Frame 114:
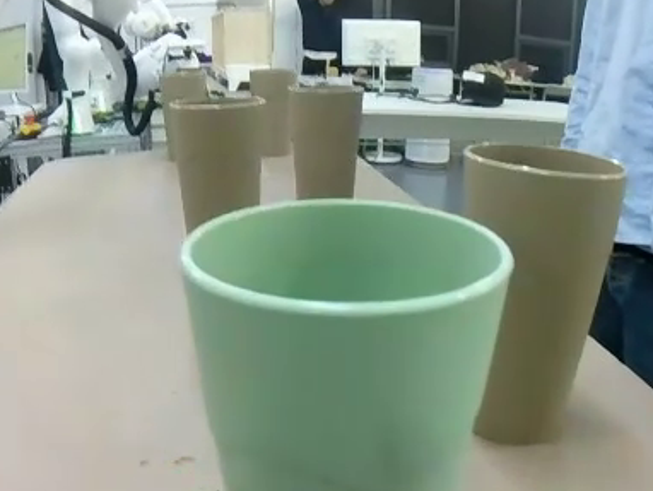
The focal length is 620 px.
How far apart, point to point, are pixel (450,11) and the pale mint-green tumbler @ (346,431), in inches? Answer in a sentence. I'd say 278.8 inches.
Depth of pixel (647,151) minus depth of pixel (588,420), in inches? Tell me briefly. 9.6 inches more distance.
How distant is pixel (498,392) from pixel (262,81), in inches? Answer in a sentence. They're about 34.2 inches apart.
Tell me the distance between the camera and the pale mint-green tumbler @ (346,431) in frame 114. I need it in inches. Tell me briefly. Roughly 5.2 inches.
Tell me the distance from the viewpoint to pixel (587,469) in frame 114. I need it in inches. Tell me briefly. About 11.9 inches from the camera.
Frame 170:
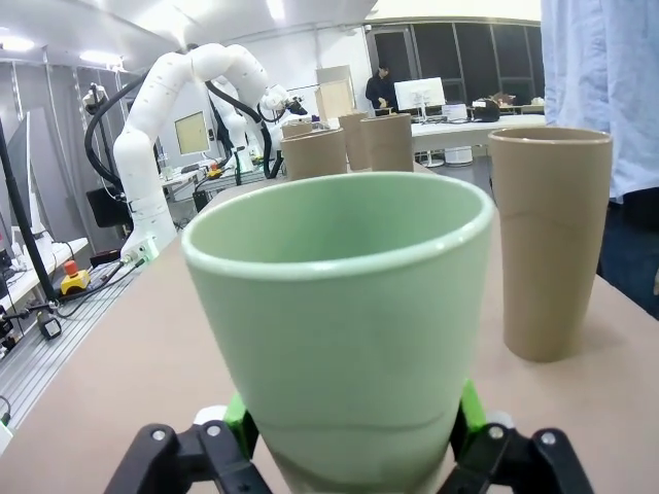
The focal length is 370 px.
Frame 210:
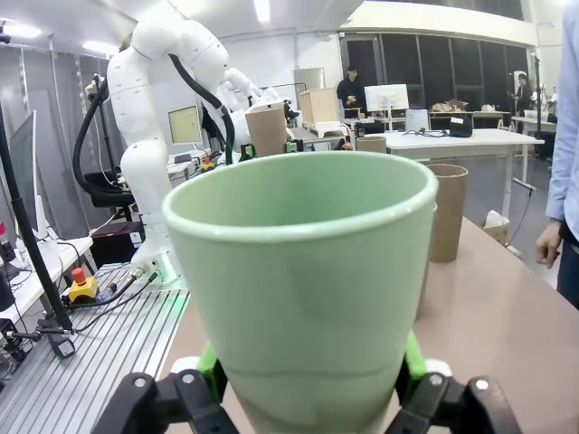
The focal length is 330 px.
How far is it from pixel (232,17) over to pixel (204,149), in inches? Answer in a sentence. That's roughly 102.3 inches.
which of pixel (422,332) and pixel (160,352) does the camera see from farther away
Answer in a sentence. My answer is pixel (160,352).
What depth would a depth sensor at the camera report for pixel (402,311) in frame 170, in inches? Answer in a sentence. Pixel (402,311) in frame 170 sits about 2.5 inches away.
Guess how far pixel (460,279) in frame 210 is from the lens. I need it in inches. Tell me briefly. 18.7 inches from the camera.
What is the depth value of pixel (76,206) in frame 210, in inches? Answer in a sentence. It's about 152.7 inches away.
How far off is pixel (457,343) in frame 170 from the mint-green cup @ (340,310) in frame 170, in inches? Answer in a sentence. The distance is about 1.2 inches.
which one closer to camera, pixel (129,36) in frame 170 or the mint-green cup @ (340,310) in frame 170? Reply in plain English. The mint-green cup @ (340,310) in frame 170, by the look of it.
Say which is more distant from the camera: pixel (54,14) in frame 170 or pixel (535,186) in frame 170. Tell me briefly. Looks like pixel (54,14) in frame 170.
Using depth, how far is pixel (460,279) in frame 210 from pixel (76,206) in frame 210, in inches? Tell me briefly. Estimated: 186.9 inches.
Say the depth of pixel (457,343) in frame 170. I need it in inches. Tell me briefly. Roughly 3.0 inches.
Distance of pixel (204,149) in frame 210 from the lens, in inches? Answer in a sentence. It's roughly 133.6 inches from the lens.
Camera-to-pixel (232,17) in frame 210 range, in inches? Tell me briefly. Maybe 168.5 inches.
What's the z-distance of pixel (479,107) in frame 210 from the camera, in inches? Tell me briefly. Maybe 233.7 inches.
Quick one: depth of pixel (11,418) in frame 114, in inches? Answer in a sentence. I'd say 13.5 inches.
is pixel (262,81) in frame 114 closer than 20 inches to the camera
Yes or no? no
